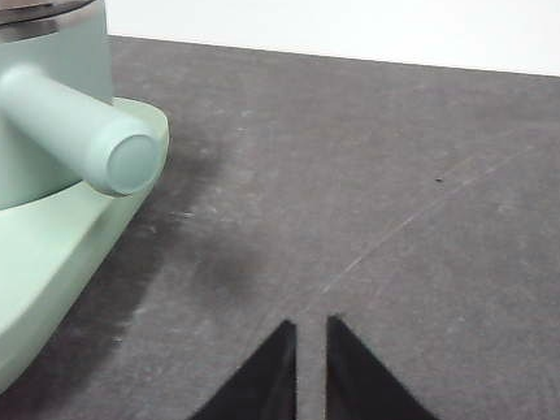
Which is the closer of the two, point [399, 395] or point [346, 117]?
Point [399, 395].
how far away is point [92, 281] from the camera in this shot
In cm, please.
33.7 cm.
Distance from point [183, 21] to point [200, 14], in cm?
2.3 cm.
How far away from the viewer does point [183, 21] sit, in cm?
71.8 cm.
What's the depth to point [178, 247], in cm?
36.7 cm.
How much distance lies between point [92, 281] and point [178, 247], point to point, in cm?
5.4 cm.
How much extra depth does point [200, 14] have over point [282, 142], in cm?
20.9 cm.
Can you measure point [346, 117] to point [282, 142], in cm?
8.5 cm.
